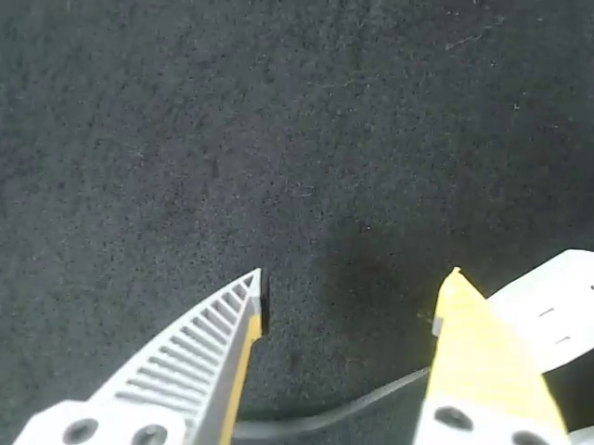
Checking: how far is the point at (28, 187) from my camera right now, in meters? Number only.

0.177

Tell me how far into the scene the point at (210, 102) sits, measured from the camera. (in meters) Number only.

0.173

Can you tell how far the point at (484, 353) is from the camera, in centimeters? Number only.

9.2

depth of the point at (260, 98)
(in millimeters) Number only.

172

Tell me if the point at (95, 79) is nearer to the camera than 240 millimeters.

Yes.

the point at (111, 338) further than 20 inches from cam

No.

